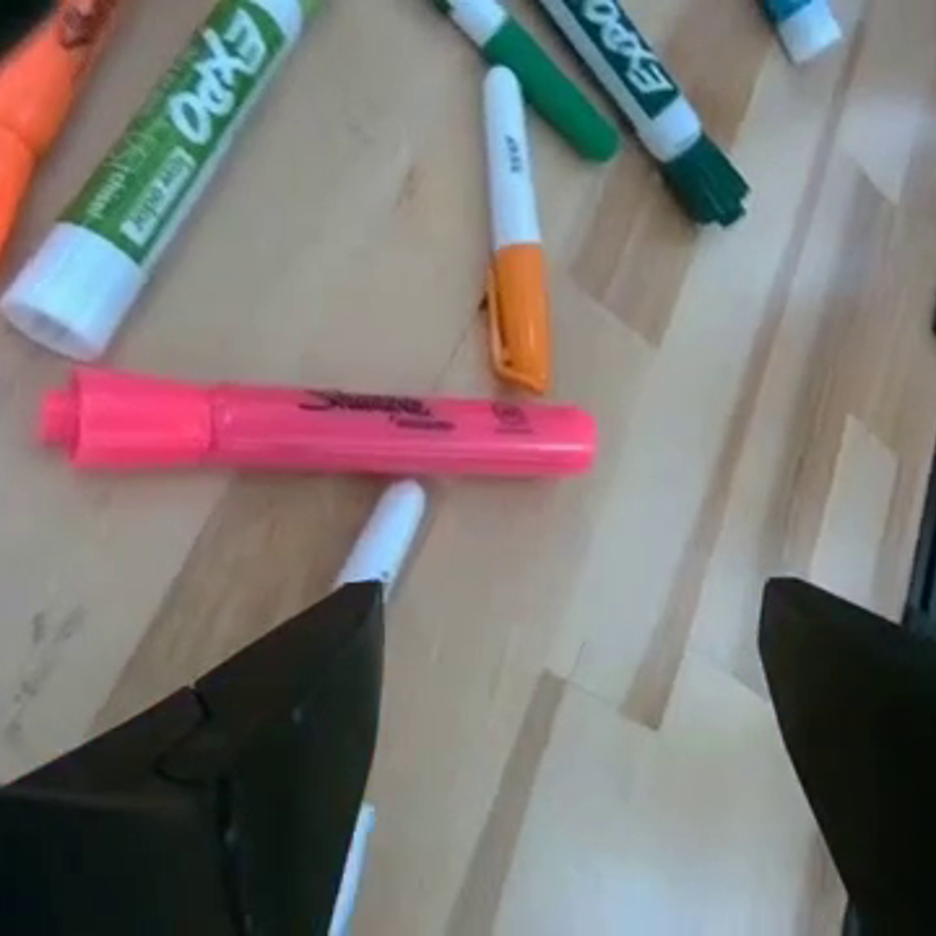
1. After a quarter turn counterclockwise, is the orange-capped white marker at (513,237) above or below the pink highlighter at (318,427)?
above
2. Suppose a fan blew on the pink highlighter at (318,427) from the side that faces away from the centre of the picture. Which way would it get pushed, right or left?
right
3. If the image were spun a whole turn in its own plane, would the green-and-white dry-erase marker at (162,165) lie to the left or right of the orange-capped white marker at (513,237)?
left
